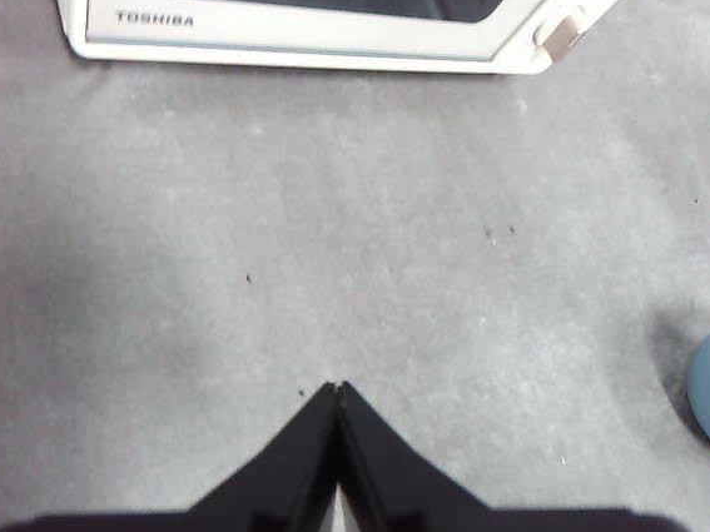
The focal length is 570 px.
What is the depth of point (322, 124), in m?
0.40
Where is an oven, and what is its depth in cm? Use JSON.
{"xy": [301, 29], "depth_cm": 34.3}
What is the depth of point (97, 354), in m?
0.28
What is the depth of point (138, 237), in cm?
31.2
